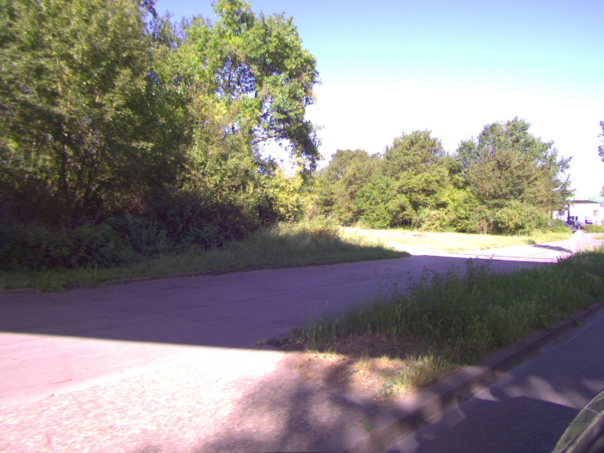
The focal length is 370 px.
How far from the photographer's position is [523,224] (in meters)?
30.3

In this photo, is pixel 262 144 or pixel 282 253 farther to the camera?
pixel 262 144

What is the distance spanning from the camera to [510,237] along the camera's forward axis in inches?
1010

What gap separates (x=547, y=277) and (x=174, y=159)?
11.3 metres

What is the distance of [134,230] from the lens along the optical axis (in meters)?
9.33

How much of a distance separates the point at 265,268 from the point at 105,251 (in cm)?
360

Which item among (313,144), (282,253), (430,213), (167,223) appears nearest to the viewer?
(282,253)

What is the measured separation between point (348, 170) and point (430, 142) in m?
10.4

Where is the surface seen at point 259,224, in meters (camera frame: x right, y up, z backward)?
(-1.54, 0.08, -13.66)

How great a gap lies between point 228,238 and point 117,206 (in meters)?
3.50

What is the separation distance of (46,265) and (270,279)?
4.55 m

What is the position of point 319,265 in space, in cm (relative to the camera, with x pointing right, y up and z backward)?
(46, -102, -1012)

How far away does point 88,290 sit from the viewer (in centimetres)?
633

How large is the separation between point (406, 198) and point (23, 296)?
36591mm

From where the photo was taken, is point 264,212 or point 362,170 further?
point 362,170

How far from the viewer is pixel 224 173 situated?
12.6 m

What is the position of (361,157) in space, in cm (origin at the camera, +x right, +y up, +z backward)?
(934, 1042, -5930)

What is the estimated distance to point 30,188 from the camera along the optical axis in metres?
11.2

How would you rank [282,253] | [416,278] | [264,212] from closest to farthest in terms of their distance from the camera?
[416,278] → [282,253] → [264,212]

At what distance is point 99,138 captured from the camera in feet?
35.0

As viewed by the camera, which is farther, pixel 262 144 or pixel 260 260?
pixel 262 144

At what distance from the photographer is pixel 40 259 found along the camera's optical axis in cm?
741

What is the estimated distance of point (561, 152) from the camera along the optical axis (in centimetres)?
4117
